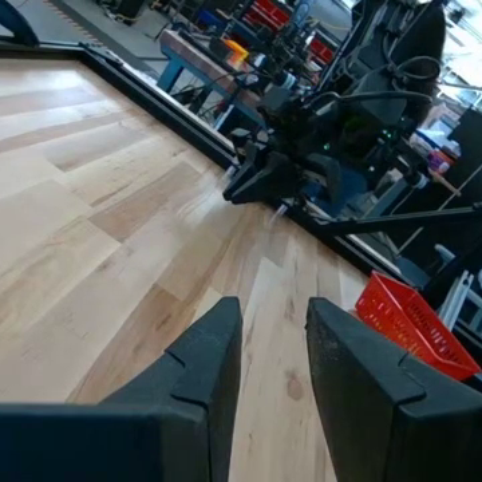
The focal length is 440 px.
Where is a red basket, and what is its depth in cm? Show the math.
Pixel: (391, 307)
Endpoints: (365, 289), (479, 365)
Span in the image = sqrt((479 - 365)^2 + (365 - 289)^2) = 137 px
Real span ≈ 17.0 cm
Distance = focal length * real span / span in the image = 440 * 17.0 / 137 = 54.6 cm
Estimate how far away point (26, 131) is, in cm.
43.4
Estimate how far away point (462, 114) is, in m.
3.890
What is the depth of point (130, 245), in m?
0.394
